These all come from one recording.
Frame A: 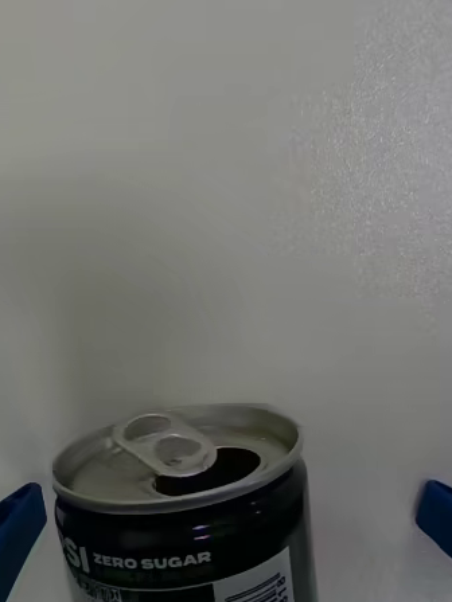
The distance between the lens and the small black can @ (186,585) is 87 millimetres.
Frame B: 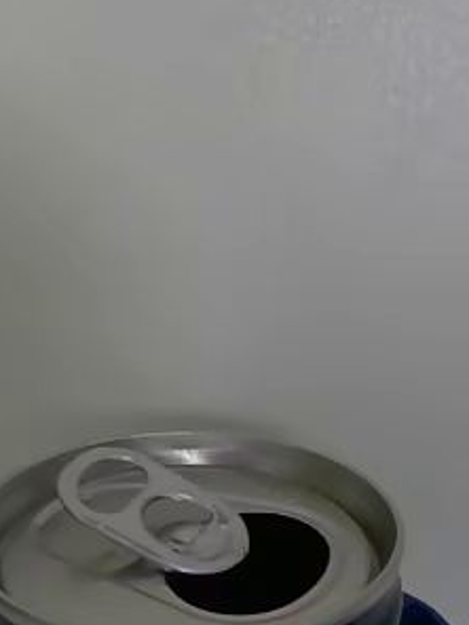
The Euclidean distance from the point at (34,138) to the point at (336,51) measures 54 millimetres.
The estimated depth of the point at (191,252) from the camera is 147 millimetres.
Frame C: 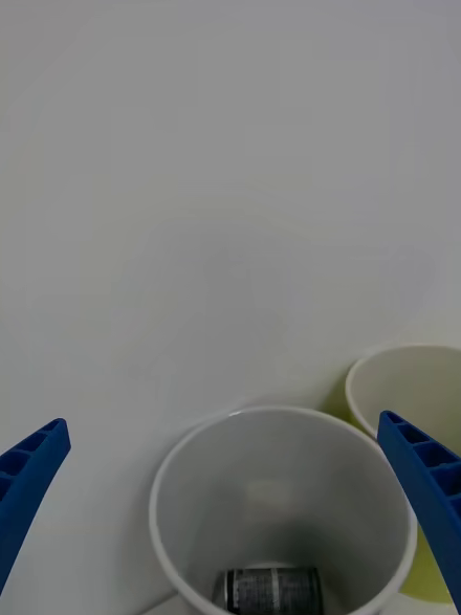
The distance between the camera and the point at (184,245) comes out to 335 millimetres.
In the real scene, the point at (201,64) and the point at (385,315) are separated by 338 millimetres, point to point.
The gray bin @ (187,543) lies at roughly 398 millimetres from the camera.
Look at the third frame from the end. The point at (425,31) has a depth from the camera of 120 millimetres.
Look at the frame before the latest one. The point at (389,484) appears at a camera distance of 151 millimetres.
